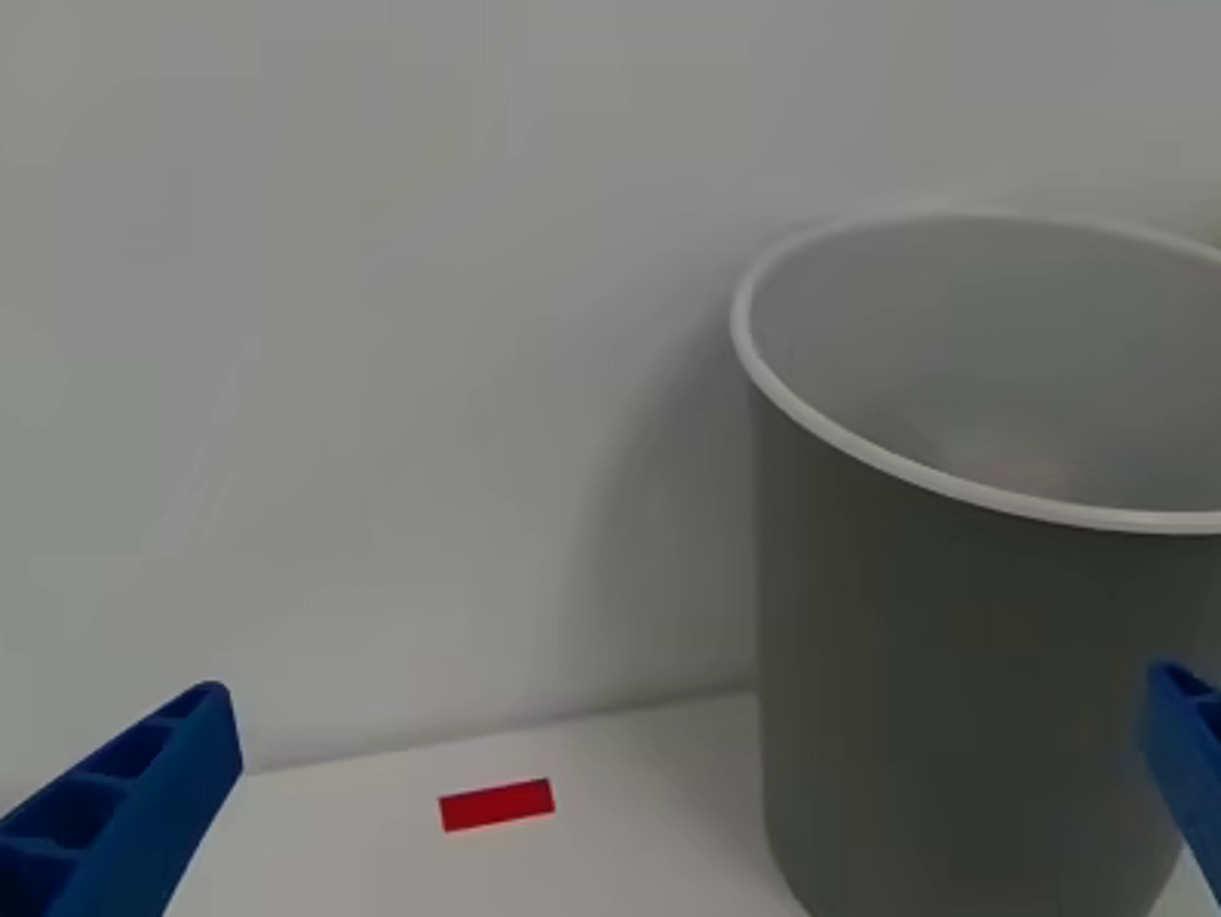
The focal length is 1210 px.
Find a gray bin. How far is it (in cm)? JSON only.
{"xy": [977, 504], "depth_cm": 30.4}
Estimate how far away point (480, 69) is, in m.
0.398
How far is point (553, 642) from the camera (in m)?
0.520
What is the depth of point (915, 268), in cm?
47.0
